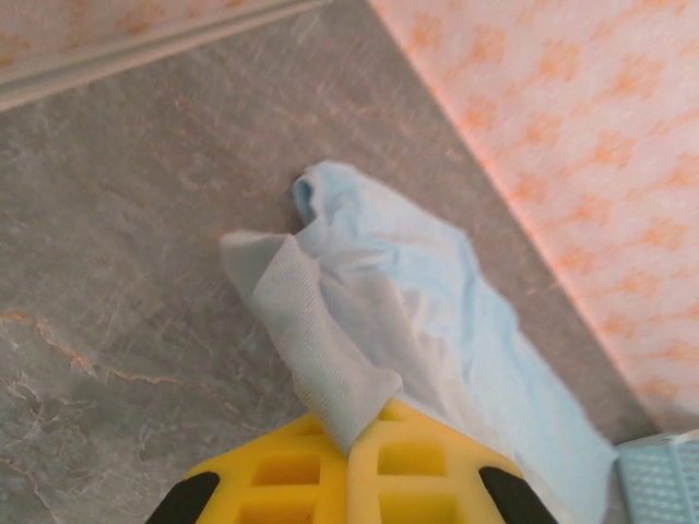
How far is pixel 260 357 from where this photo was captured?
0.383 metres

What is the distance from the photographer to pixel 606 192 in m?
0.609

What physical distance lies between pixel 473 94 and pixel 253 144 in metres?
0.370

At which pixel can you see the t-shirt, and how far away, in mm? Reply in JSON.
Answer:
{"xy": [415, 317], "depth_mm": 472}

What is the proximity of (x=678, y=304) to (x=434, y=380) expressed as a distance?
1.489ft

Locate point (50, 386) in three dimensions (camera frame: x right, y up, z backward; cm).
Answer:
(-20.1, -8.5, -29.2)

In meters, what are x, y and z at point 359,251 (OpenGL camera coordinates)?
(0.016, 0.012, -0.448)

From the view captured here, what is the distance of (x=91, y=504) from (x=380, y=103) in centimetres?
52.5

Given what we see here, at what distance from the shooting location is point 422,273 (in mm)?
495

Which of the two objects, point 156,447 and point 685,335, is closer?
point 156,447

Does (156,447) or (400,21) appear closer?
(156,447)

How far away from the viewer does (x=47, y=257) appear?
1.022 feet

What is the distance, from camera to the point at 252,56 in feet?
1.554

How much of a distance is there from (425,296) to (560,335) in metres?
0.314

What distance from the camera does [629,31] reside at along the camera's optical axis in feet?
1.629

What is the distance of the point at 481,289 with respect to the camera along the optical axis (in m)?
0.559

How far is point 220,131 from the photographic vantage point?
1.389 ft

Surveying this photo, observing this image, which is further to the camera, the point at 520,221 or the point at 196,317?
the point at 520,221
